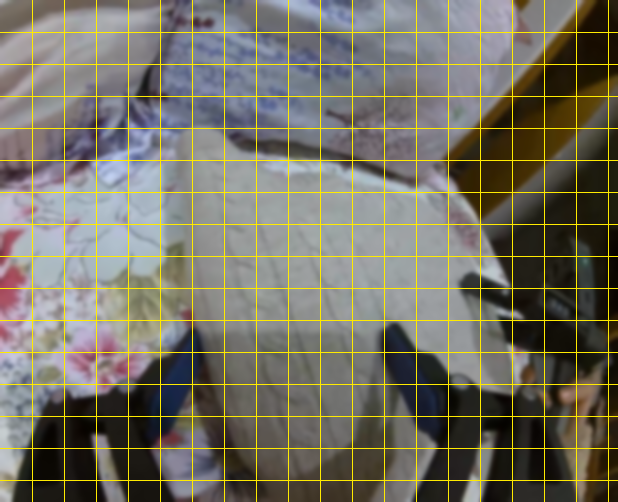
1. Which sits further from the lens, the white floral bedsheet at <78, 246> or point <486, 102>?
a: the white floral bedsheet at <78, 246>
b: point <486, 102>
b
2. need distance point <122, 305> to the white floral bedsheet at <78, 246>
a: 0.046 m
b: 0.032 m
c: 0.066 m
a
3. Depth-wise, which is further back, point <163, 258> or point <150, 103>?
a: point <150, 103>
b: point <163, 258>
a
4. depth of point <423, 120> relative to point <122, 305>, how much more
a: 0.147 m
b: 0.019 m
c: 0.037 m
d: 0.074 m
a
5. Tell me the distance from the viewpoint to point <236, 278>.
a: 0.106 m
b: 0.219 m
a
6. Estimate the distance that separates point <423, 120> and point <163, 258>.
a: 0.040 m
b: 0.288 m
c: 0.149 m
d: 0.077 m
b
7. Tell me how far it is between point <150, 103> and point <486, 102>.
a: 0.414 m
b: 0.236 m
a
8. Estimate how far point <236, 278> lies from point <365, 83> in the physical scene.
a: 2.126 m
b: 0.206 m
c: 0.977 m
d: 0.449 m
b
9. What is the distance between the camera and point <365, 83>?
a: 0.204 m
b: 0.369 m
a
